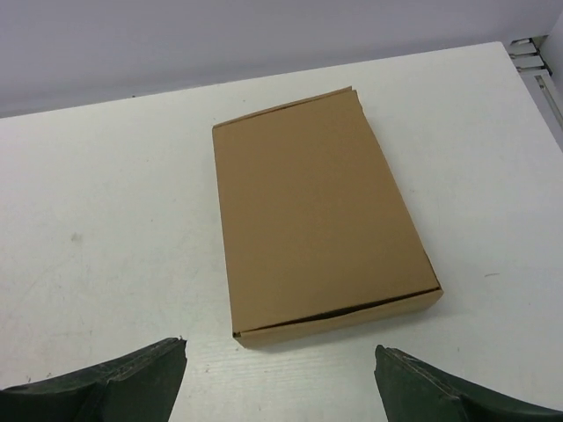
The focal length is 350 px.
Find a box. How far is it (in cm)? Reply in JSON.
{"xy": [325, 255], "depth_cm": 31.2}
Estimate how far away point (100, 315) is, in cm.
38.3
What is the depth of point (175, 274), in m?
0.395
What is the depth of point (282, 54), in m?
0.555
